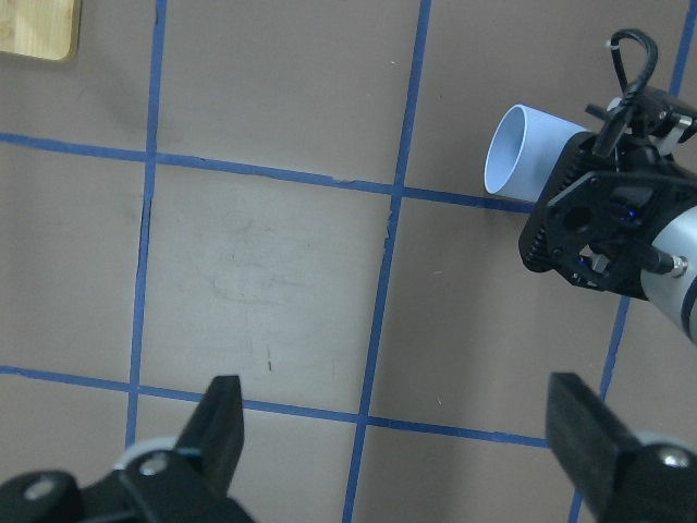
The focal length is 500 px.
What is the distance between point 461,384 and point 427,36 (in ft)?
1.10

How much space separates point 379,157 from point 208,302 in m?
0.22

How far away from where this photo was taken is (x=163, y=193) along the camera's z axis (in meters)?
0.49

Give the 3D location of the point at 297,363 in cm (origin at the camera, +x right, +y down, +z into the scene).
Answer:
(-5.3, 10.0, 50.5)

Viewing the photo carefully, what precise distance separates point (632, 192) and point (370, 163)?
249 millimetres

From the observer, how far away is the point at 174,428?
514mm

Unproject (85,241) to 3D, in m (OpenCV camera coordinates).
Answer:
(-0.260, -0.022, 0.493)

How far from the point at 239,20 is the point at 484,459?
0.49 m

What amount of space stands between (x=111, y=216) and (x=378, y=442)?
347 mm

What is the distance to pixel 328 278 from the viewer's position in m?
0.49

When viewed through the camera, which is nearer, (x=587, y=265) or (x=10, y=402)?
(x=587, y=265)

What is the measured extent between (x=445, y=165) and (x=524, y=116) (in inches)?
3.66

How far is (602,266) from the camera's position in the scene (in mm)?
295

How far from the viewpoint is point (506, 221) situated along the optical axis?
488 mm

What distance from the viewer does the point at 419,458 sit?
51.5 centimetres

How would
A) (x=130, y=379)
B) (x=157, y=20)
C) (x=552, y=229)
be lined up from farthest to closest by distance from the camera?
(x=130, y=379) → (x=157, y=20) → (x=552, y=229)

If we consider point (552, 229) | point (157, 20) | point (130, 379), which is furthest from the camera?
point (130, 379)

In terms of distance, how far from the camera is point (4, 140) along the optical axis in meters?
0.48

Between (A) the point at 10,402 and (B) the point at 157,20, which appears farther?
(A) the point at 10,402

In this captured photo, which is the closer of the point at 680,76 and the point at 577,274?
the point at 577,274

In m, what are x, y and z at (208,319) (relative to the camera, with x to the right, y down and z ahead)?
(-0.142, 0.056, 0.501)

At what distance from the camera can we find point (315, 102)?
476 millimetres

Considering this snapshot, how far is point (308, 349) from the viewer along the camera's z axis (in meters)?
0.50
